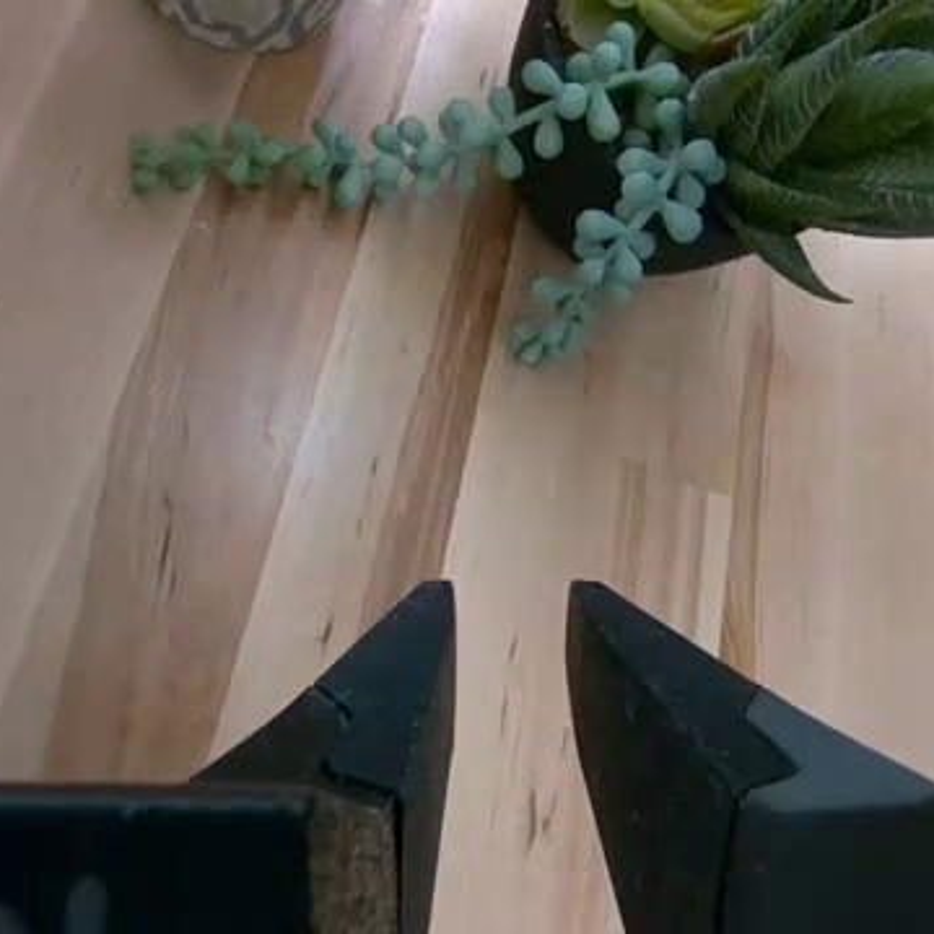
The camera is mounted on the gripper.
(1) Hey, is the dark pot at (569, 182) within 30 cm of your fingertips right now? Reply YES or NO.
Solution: YES
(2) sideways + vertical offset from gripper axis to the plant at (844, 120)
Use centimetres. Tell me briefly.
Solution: Move the gripper 7.5 cm right and 6.6 cm up.
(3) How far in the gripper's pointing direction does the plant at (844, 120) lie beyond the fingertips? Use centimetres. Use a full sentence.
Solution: Projected onto the approach axis, the distance from the fingertips to the plant at (844, 120) comes to 9.7 cm.
